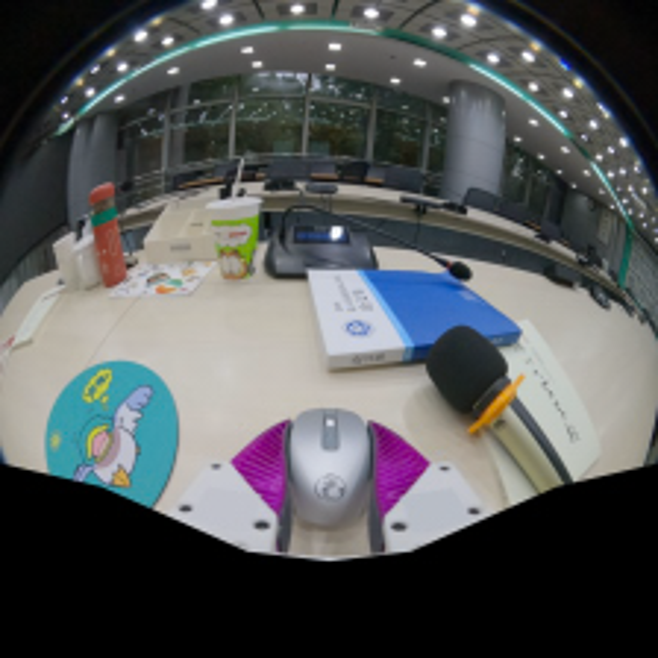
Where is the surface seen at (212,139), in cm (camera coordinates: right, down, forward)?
(-218.2, -353.3, 342.3)

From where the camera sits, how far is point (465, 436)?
0.208 meters

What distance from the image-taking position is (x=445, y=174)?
121.95 inches

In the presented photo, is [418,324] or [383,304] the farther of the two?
[383,304]

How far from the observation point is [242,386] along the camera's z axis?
243mm

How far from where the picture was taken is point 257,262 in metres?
0.487

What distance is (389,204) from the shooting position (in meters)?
1.420

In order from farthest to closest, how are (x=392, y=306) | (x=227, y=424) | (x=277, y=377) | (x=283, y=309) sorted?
(x=283, y=309)
(x=392, y=306)
(x=277, y=377)
(x=227, y=424)

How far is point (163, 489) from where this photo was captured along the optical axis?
0.457 feet

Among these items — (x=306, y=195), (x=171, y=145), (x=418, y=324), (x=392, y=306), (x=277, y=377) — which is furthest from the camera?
(x=171, y=145)

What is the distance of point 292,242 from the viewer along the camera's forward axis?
1.509 feet

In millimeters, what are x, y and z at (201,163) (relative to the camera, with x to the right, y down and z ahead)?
(-2440, -3143, 3659)

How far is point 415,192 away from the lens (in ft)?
9.198

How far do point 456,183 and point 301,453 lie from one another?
4.008 m

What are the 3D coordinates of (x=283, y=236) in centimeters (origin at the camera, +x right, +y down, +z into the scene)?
(-8.9, -17.8, 47.2)

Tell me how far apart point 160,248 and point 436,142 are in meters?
5.832

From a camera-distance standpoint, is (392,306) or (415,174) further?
(415,174)

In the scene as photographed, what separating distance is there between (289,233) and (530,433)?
49.3 cm

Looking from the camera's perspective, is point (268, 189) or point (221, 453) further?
point (268, 189)

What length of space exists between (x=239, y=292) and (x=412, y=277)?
0.290 meters

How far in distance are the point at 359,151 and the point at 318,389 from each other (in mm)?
5276

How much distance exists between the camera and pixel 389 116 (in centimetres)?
366.8

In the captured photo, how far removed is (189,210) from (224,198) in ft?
0.399
